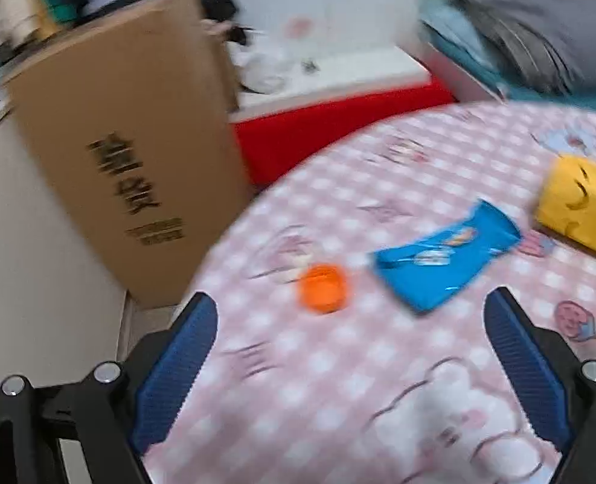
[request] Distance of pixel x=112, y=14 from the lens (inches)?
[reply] 26.5 in.
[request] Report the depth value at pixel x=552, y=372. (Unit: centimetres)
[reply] 6.5 cm.
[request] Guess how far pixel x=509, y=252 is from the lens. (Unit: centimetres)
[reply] 21.8 cm.
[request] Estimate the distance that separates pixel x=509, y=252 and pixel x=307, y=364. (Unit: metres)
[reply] 0.148 m.
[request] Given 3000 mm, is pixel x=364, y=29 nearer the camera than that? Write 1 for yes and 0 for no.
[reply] 1
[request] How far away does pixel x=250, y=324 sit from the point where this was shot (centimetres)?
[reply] 22.6 cm.
